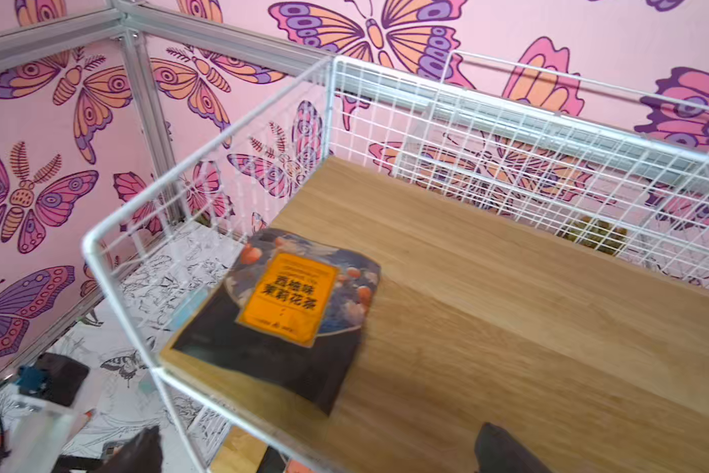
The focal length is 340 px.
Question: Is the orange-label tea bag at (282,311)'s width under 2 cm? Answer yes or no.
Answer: no

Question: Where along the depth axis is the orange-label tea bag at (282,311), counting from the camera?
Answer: 6.5 in

